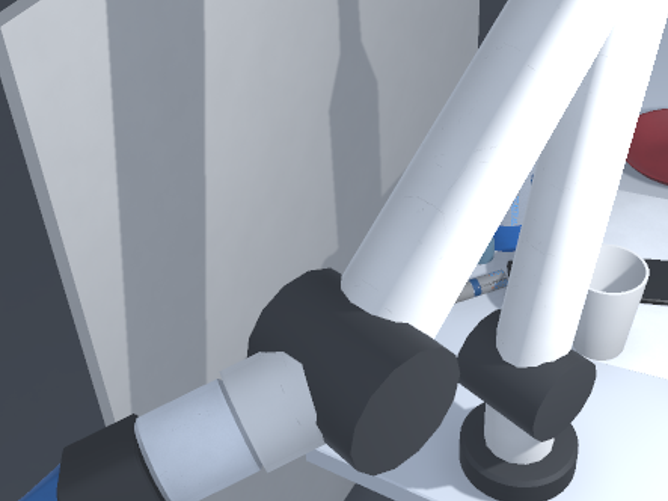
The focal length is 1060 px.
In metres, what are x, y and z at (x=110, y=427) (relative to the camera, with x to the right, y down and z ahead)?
(-0.134, 0.106, 0.626)

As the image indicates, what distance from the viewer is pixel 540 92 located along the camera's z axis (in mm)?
638

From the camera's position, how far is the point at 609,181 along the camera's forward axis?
0.833 m

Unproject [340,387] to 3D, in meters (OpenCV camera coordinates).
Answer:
(0.003, 0.074, 0.572)

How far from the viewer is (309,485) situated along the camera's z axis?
1.863 metres

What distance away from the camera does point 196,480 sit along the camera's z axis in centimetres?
58.5

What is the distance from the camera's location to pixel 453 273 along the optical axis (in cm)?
61.4

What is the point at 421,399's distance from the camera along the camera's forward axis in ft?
1.960

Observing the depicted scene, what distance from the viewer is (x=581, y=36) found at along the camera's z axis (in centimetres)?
65.1

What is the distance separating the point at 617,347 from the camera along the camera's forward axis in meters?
1.133

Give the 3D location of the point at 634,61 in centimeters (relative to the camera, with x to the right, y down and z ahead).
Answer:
(21.5, -13.6, 77.5)

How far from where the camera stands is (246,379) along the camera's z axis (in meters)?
0.592
